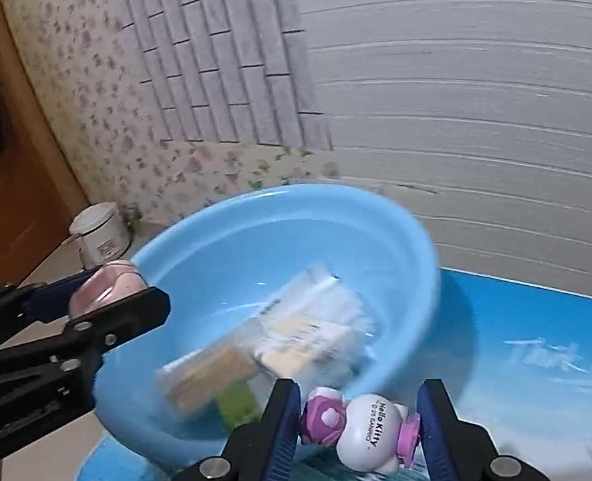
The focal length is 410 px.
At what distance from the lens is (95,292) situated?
191 millimetres

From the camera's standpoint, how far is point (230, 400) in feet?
0.818

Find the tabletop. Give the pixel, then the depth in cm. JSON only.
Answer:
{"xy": [590, 393], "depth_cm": 22.2}

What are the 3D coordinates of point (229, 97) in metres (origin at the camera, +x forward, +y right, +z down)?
(1.001, -0.178, -0.366)

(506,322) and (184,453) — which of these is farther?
(506,322)

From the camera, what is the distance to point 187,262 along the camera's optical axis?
362 millimetres

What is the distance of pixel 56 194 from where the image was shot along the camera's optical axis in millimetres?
2017

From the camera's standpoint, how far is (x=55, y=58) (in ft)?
4.569

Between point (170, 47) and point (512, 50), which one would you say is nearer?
point (512, 50)

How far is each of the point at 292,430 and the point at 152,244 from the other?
286mm

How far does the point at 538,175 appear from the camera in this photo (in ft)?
2.131

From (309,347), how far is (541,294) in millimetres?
228

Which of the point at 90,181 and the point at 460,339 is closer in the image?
the point at 460,339

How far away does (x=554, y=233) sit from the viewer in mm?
692

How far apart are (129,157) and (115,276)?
4.820 ft

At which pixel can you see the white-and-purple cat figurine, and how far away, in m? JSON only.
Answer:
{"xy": [366, 429], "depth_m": 0.097}

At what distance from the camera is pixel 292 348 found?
22.4 cm

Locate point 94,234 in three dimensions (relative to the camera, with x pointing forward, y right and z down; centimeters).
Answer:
(162.9, -88.0, -4.3)

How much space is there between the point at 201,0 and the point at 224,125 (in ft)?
1.155
